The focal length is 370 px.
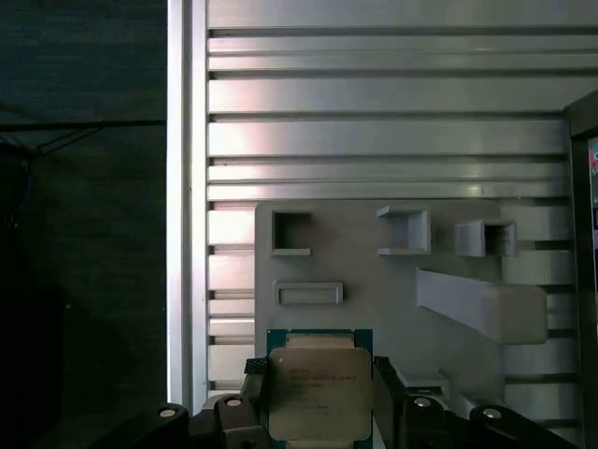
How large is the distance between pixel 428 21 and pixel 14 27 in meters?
1.46

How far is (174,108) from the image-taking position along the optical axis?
1.105ft

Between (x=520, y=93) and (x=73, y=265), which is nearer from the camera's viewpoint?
(x=520, y=93)

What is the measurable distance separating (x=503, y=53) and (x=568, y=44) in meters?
0.06

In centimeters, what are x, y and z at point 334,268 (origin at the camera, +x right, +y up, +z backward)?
(3.3, -3.5, -32.5)

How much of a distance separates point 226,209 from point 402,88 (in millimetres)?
195

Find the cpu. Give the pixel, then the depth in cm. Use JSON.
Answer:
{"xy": [320, 391], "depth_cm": 15.0}

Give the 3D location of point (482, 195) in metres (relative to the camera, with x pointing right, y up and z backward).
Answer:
(0.168, 0.029, -0.335)

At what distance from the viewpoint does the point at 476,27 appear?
1.121ft

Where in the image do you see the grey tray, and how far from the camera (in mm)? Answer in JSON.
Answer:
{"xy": [375, 282], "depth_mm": 325}

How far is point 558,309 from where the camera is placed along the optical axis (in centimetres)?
33.1

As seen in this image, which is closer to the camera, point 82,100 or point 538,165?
point 538,165

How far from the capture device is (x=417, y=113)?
0.34m

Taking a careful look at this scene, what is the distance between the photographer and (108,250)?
1173 millimetres

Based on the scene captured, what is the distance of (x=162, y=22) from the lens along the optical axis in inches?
47.95

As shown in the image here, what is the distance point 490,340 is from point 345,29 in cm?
31.0

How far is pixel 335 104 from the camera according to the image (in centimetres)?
33.8

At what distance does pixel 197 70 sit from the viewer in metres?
0.34

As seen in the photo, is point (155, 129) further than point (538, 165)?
Yes
